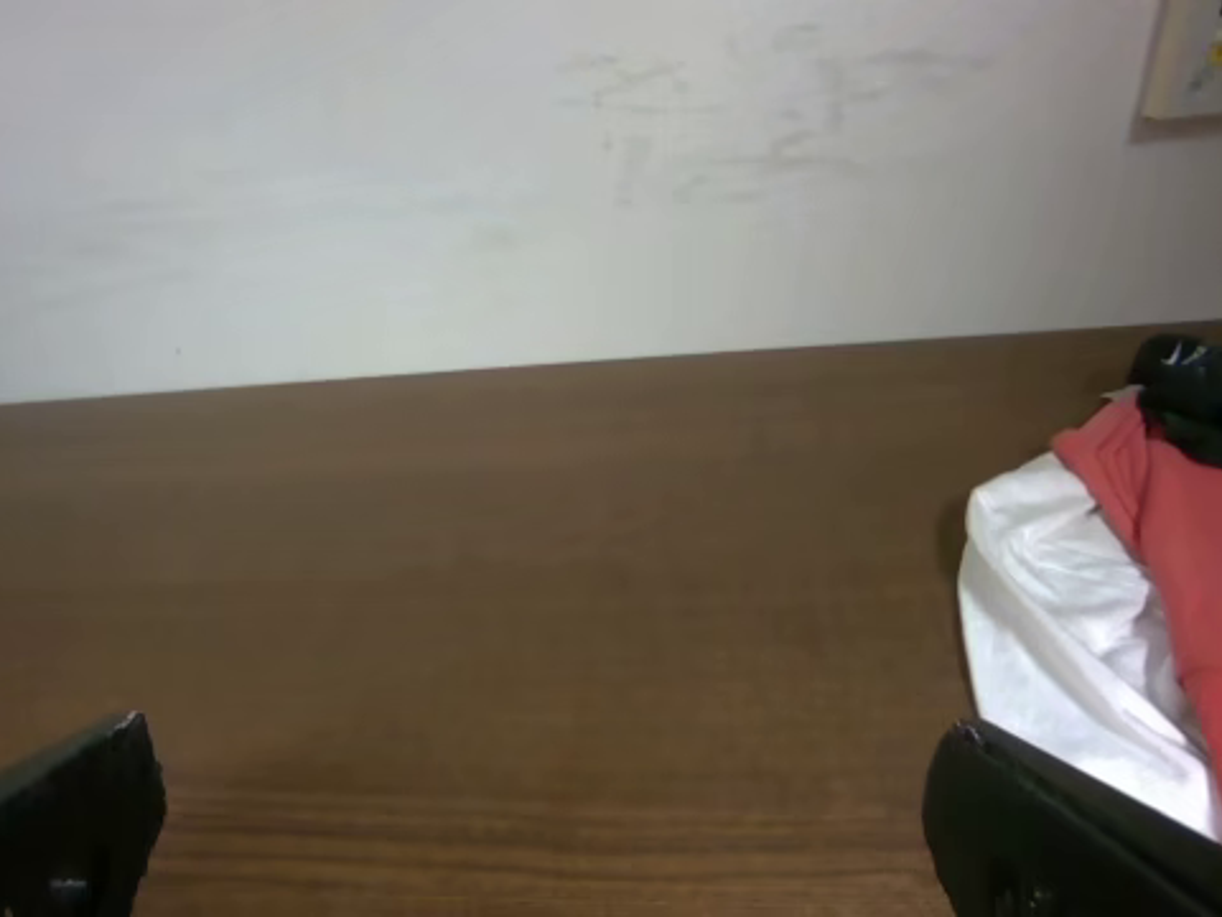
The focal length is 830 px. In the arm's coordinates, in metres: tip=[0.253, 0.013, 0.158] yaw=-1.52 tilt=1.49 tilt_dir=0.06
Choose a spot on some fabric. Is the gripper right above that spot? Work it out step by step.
Fabric: at (1067, 645)
Where the gripper would land: below the image
Error right in the image ≈ 0.184 m
Error up in the image ≈ 0.173 m
Image right, in the arm's axes = (cos(yaw), sin(yaw)) = (cos(-1.52), sin(-1.52)) = (0.051, -0.999)
Image up, in the arm's axes = (-sin(yaw), cos(yaw)) = (0.999, 0.051)
Move = error right × image right + error up × image up = 0.184 × (0.051, -0.999) + 0.173 × (0.999, 0.051) = (0.182, -0.175) m
Goal = tip + move = (0.253, 0.013) + (0.182, -0.175) = (0.435, -0.162) m
Distance to move = √(0.182² + (-0.175)²) = 0.252 m
Lined up (within 0.02 m)? 0.252 ≥ 0.02, so no
